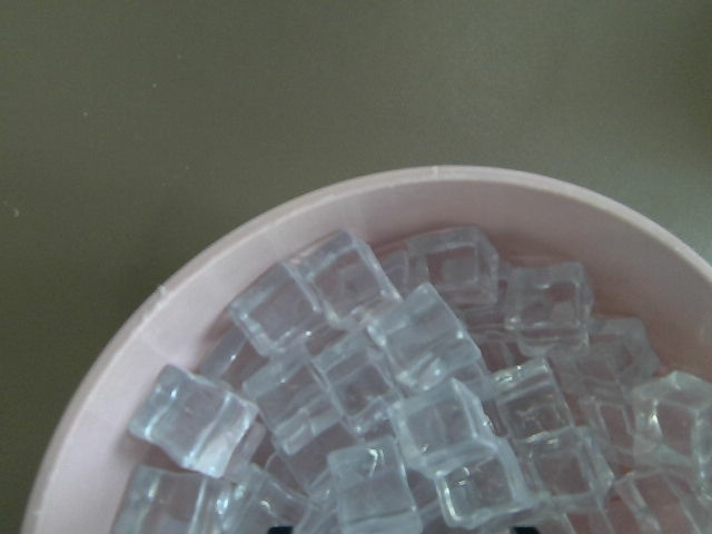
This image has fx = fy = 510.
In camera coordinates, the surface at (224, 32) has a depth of 0.22 m.
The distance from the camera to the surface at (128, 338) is 0.11 m.
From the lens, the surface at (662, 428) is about 0.15 m away.
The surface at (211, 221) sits 0.21 m from the camera.
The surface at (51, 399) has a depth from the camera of 0.20 m.
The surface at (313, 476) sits 0.16 m from the camera.
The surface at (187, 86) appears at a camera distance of 0.21 m.
